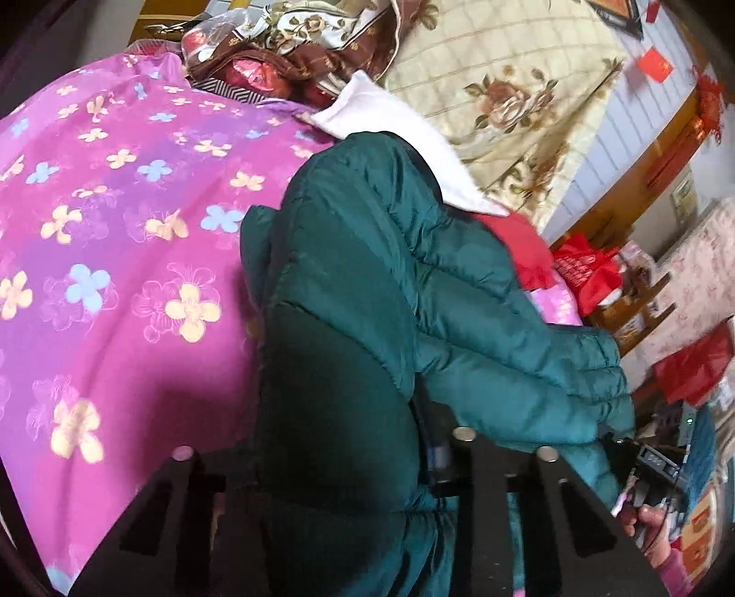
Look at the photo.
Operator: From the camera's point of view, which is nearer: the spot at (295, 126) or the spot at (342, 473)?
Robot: the spot at (342, 473)
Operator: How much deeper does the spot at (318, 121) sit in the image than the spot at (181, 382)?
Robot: 26.1 centimetres
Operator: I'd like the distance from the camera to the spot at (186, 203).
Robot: 19.7 centimetres
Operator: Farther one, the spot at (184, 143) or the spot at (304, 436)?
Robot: the spot at (184, 143)
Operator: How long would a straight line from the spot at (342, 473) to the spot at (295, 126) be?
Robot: 51.9 centimetres
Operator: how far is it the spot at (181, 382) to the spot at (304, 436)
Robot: 10.3 centimetres
